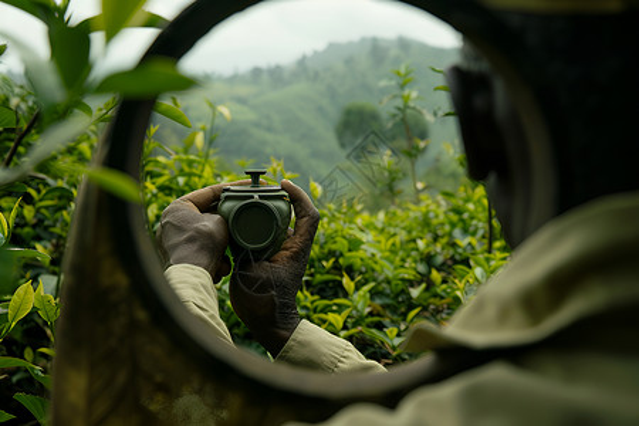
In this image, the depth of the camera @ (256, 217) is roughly 114.5 cm.
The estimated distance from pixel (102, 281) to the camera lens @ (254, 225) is 36.3 cm.
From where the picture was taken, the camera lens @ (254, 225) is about 114.9 cm away.
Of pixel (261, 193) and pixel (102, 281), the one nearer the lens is pixel (102, 281).
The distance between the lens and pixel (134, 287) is 80.8 cm.
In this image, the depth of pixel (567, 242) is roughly 73.7 cm.
